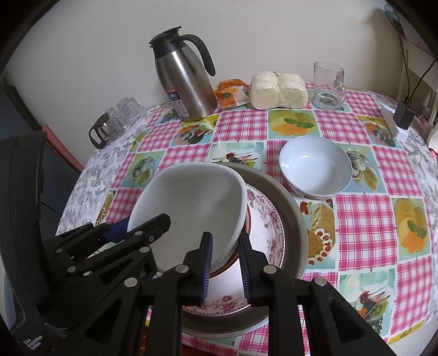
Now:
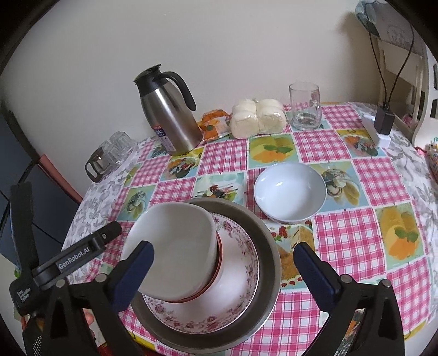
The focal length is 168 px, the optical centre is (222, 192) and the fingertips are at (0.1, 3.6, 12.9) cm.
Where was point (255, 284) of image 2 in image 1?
[279, 260]
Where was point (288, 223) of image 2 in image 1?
[312, 198]
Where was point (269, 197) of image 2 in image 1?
[294, 169]
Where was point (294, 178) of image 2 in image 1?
[319, 153]
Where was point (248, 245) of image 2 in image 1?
[273, 217]
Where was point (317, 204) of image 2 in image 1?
[341, 182]
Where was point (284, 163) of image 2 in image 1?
[308, 136]
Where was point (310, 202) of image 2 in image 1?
[333, 180]
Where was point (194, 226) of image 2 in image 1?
[220, 189]
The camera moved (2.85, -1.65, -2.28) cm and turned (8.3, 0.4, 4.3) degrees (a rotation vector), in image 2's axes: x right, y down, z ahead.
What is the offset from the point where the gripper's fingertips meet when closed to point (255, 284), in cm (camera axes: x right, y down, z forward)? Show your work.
Match in image 1: (279, 260)
Lens distortion: too large to triangulate
Depth by eye ≈ 17.6 cm
Right of the camera ≈ 3.9 cm
Down from the camera ≈ 10.9 cm
From the fingertips = (right, down, depth) - fingertips = (3.9, 10.9, 17.6) - (0.1, 3.6, 12.9) = (3.8, 7.3, 4.7) cm
Between the fingers? no
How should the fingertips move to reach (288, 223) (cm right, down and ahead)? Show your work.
Match in image 1: (312, 198)
Lens distortion: too large to triangulate
Depth by eye ≈ 21.7 cm
Right of the camera ≈ 9.1 cm
Down from the camera ≈ 4.2 cm
From the fingertips = (right, down, depth) - fingertips = (9.1, 4.2, 21.7) - (0.1, 3.6, 12.9) = (9.0, 0.6, 8.8) cm
Between the fingers? no
